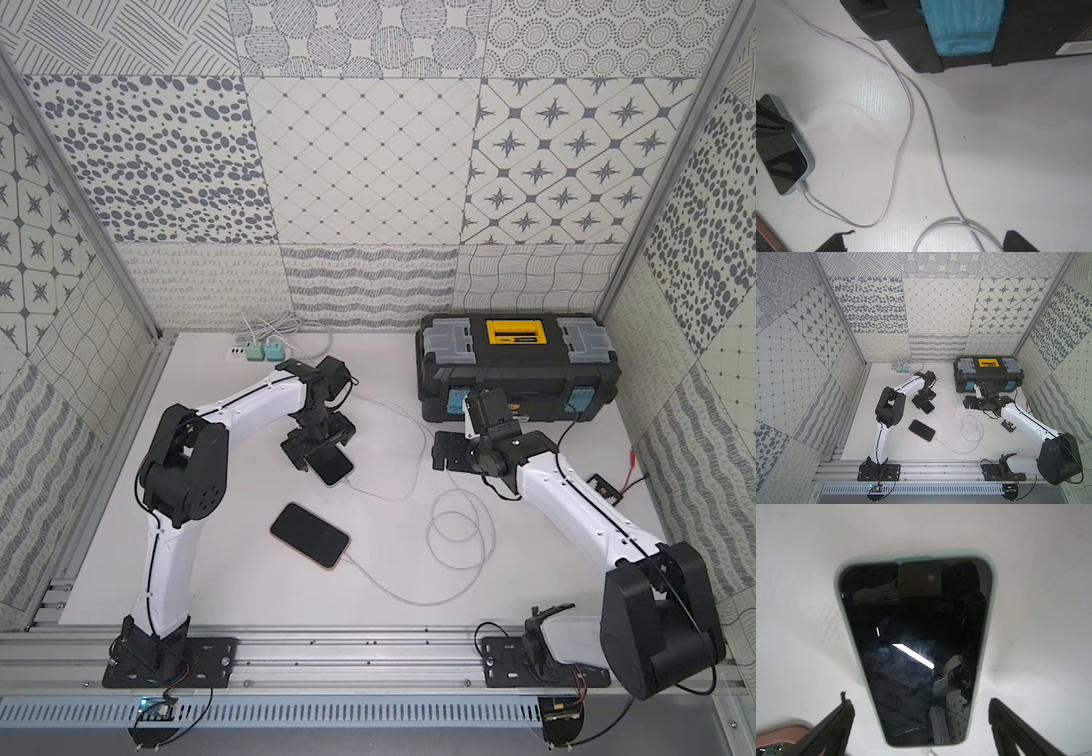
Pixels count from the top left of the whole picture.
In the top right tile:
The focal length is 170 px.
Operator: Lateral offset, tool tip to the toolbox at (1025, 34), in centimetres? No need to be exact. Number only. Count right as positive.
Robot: +8
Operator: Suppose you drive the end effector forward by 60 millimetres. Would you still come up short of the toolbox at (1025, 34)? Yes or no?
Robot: yes
